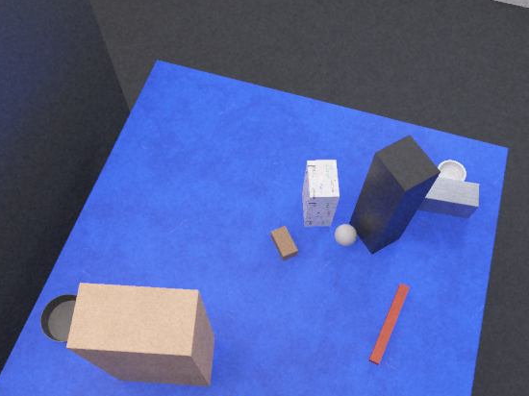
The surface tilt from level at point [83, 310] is 0°.
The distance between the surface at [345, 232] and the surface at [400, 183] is 204 millimetres.
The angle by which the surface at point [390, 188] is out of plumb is 0°.
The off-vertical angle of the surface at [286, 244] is 90°.
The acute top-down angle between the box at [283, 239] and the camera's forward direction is 25°.
